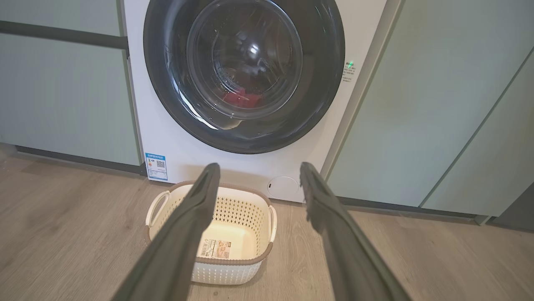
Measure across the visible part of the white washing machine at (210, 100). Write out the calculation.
Real span ≈ 60.8 cm
Endpoints: (134, 100), (348, 100)
Span in the image = 348 − 134 = 214 px
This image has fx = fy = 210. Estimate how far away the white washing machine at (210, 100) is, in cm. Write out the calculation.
Depth = focal length × real span ÷ span in the image = 210 × 60.8 ÷ 214 = 59.7 cm
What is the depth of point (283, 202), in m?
0.797
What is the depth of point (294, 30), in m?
0.476
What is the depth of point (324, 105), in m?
0.535
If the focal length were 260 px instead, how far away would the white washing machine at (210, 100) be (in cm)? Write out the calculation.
Depth = focal length × real span ÷ span in the image = 260 × 60.8 ÷ 214 = 73.9 cm
